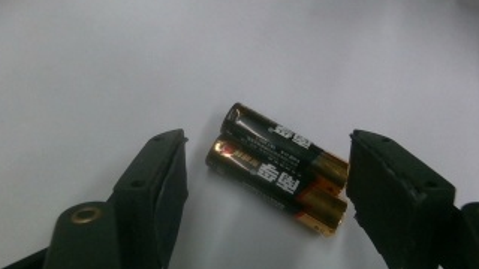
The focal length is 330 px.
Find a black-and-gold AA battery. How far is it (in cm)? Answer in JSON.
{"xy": [300, 195], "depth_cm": 10.9}
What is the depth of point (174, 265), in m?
0.104
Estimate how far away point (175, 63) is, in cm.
14.7
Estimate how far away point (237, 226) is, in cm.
11.4
